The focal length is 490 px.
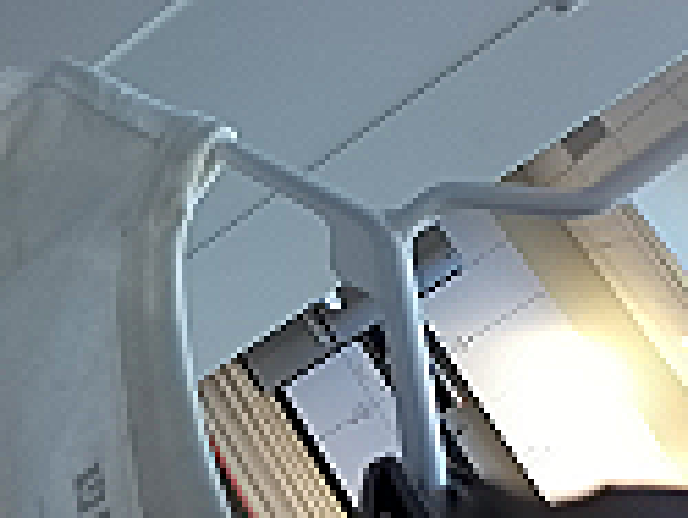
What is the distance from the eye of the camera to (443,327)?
3760 mm

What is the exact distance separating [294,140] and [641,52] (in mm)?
296

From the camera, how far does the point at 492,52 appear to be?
1.388ft

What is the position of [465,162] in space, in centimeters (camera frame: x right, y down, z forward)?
(10.4, -8.3, 43.3)

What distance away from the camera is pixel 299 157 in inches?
17.35

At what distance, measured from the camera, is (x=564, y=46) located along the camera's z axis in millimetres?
421

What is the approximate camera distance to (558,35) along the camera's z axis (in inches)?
16.56

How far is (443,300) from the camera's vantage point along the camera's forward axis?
148.62 inches

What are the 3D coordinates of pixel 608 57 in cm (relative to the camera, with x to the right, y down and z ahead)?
(21.8, -16.6, 42.3)

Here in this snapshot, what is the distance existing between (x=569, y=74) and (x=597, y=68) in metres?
0.022

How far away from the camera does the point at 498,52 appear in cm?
42.3

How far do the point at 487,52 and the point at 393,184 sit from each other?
0.435 ft

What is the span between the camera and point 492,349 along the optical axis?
3739 millimetres

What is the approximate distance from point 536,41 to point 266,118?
0.235m

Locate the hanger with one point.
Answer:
(393, 261)

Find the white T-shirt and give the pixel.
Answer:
(2,316)
